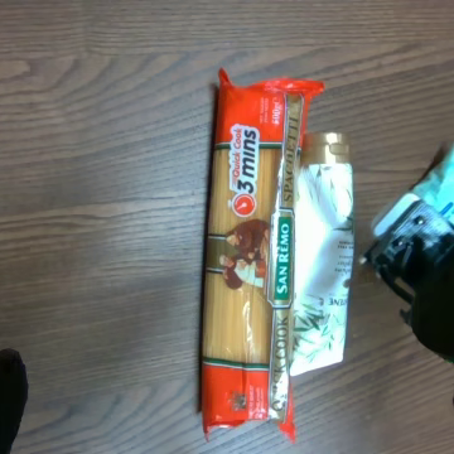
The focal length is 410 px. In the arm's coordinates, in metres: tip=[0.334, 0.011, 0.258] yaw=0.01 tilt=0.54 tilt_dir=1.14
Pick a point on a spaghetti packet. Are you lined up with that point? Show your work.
Spaghetti packet: at (261, 107)
Where the gripper would land: (156, 273)
Gap right in the picture ≈ 0.079 m
Gap up in the picture ≈ 0.138 m
Picture right, in the arm's axes = (cos(yaw), sin(yaw)) = (cos(0.01), sin(0.01)) = (1.000, 0.010)
Picture up, in the arm's axes = (-sin(yaw), cos(yaw)) = (-0.010, 1.000)
Move = gap right × picture right + gap up × picture up = 0.079 × (1.000, 0.010) + 0.138 × (-0.010, 1.000) = (0.078, 0.139) m
Target = tip + move = (0.334, 0.011) + (0.078, 0.139) = (0.412, 0.150) m
Length of the move = √(0.078² + 0.139²) = 0.159 m
Lined up (within 0.02 m)? 0.159 ≥ 0.02, so no
